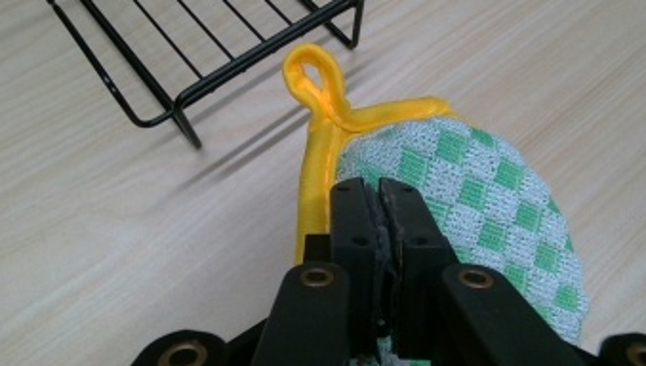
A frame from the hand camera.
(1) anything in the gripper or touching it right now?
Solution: Possibly touching the checked cloth pad
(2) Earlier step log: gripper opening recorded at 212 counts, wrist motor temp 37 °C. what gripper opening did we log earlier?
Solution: The logged gripper opening was 212 counts.
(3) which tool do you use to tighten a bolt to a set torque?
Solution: A torque wrench
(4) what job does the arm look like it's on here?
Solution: Probably picking up or placing a potholder
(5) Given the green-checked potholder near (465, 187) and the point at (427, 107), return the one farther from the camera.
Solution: the point at (427, 107)
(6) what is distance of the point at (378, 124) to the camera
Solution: around 0.161 m
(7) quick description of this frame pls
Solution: A black gripper is over a green-and-white checked cloth pad with yellow trim, next to a black wire rack on a light wood-look surface.
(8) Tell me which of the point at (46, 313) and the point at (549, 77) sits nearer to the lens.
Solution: the point at (46, 313)
